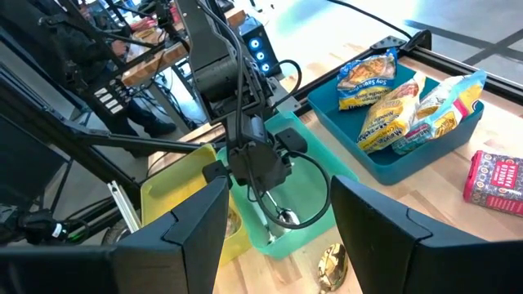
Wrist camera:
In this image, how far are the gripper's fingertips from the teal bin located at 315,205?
37.6 cm.

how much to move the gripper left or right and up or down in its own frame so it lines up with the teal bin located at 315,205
8.6 cm right, then 20.5 cm down.

